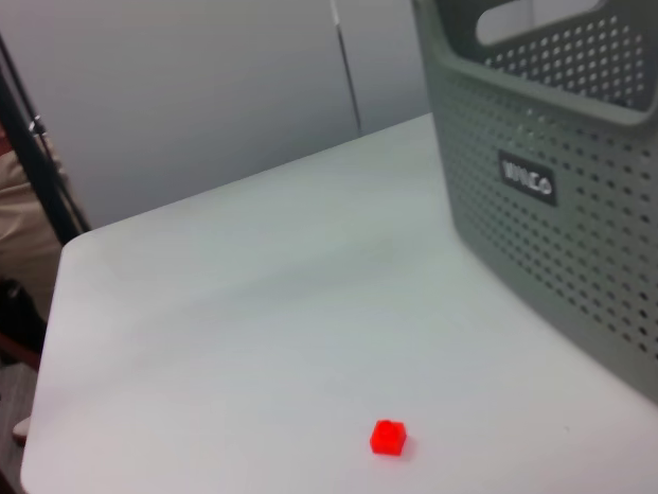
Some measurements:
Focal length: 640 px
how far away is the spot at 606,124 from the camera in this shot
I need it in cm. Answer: The depth is 27.5 centimetres.
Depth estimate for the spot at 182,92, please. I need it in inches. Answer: Somewhere near 32.5 inches.
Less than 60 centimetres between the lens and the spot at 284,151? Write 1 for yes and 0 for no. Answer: 0
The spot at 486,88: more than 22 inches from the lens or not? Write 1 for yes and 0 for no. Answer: 0
